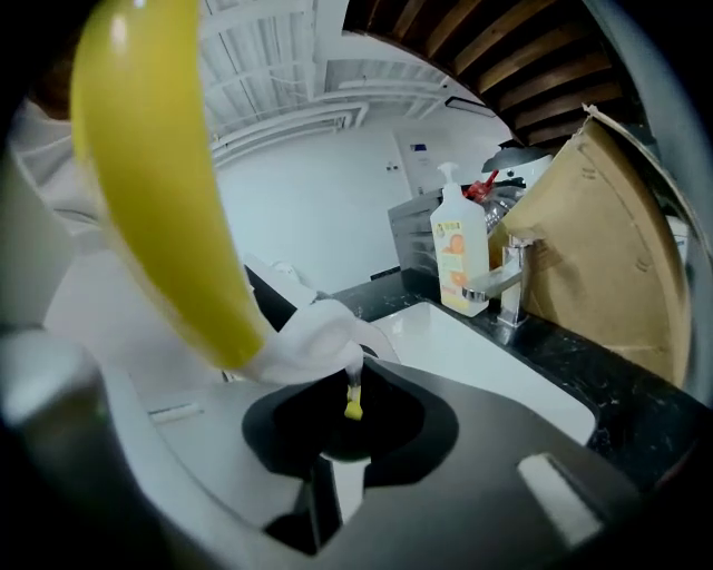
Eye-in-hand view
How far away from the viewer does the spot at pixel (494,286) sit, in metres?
0.193 metres
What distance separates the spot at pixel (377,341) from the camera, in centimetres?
15.8 centimetres
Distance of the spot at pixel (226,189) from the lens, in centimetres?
181.6 centimetres
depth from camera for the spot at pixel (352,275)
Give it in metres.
2.409 metres
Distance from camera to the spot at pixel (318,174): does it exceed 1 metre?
Yes
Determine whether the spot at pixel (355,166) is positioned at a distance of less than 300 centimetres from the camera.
Yes
